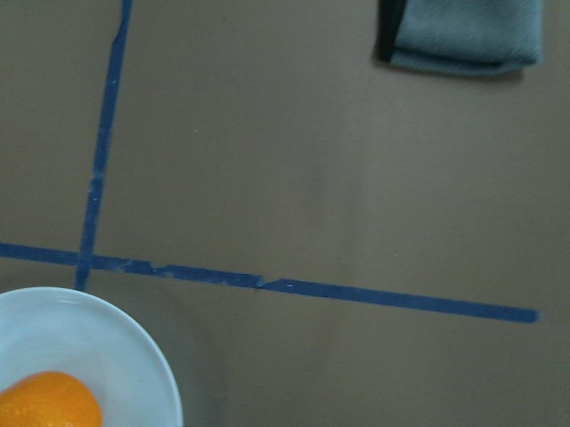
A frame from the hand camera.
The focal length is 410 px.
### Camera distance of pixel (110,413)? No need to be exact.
282 millimeters

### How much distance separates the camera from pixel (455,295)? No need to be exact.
292 millimeters

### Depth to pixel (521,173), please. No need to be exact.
298 millimeters

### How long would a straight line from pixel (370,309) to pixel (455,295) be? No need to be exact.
61 millimeters

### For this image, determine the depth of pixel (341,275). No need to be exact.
293 millimeters

